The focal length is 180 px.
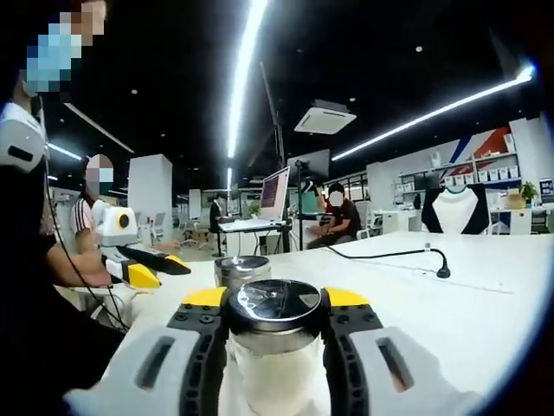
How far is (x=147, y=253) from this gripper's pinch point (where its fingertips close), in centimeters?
24.8

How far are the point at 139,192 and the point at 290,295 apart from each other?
5.182 m

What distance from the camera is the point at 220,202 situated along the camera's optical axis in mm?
3980

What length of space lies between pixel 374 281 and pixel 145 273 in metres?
0.434

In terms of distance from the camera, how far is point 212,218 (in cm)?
386.2

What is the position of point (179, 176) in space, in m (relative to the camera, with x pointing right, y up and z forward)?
(-3.313, 1.083, 5.703)

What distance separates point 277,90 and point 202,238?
4.132 meters

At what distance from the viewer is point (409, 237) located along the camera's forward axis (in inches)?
28.79

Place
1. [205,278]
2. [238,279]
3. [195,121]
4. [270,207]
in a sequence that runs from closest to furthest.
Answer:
1. [238,279]
2. [205,278]
3. [270,207]
4. [195,121]

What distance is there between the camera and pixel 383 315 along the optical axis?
0.213 meters

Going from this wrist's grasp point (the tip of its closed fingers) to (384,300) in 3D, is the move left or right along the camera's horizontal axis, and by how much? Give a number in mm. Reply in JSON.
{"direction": "right", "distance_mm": 189}

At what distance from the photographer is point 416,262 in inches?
15.63

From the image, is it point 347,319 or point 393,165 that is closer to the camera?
point 347,319

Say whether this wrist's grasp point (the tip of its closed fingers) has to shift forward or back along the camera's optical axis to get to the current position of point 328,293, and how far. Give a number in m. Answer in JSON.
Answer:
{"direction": "back", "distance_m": 0.033}

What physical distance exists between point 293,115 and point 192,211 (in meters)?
4.275

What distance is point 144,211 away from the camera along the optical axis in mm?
3817

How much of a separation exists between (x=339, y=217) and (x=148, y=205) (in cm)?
442.3

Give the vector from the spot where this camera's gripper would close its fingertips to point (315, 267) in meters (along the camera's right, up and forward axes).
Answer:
(0.111, -0.124, 0.388)

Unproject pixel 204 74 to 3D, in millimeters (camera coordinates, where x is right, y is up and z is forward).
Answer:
(-965, 1828, 1897)

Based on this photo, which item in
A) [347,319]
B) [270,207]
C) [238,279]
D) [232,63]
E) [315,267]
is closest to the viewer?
[347,319]

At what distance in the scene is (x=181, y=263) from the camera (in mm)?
244

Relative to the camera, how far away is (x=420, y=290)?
244mm

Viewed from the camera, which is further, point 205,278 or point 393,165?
point 393,165

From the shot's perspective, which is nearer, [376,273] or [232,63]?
[376,273]

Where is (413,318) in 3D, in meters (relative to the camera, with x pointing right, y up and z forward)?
(0.208, -0.166, 0.175)

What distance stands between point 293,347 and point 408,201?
5.958m

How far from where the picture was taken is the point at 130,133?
2839mm
